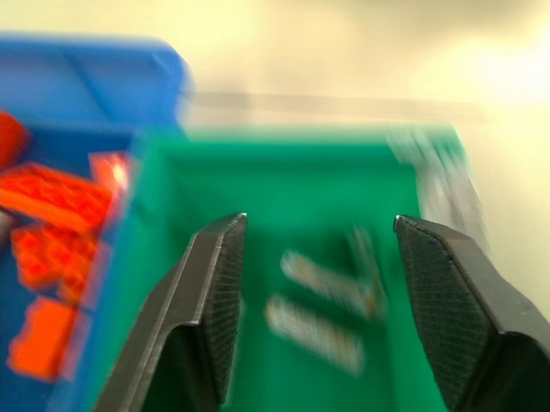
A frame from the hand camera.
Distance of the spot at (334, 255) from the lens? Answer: The spot at (334, 255) appears at a camera distance of 7.5 inches.
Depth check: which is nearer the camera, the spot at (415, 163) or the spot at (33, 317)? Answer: For the spot at (415, 163) versus the spot at (33, 317), closer to the camera is the spot at (415, 163).
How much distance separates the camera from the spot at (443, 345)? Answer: As far as I can tell, the spot at (443, 345) is 2.8 inches from the camera.
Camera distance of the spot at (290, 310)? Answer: As far as I can tell, the spot at (290, 310) is 7.2 inches from the camera.
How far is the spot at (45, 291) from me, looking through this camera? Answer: The distance from the camera to the spot at (45, 291) comes out to 7.6 inches.
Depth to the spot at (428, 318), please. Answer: The image puts the spot at (428, 318) at a depth of 3.1 inches.
